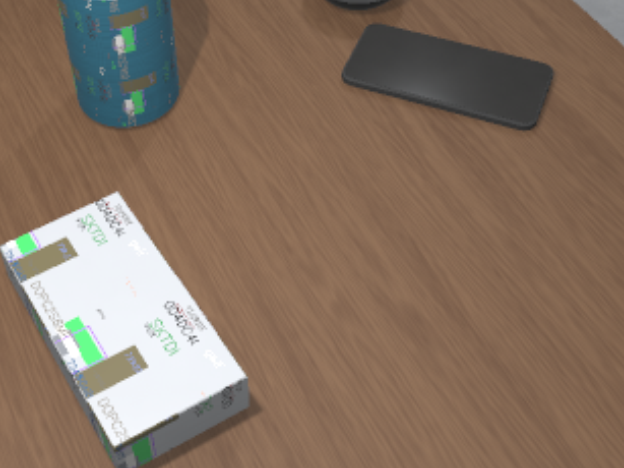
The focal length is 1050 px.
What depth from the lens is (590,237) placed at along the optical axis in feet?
2.478

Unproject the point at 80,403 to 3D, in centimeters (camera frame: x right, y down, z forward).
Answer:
(-14.6, 10.7, 65.8)

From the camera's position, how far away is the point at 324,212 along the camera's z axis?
0.764m

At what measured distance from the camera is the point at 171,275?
0.681 meters

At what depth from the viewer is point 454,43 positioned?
867mm

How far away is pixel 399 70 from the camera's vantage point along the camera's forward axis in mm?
847

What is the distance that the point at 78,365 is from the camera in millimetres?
637

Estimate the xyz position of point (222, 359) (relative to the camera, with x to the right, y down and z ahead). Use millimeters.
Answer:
(-55, 76, 643)

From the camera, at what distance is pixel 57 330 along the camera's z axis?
2.138ft

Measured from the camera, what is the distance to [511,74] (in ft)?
2.774

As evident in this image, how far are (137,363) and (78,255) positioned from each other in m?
0.095

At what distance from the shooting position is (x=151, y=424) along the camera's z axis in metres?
0.614

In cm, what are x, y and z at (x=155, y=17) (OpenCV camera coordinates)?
(-11.2, -15.5, 74.2)
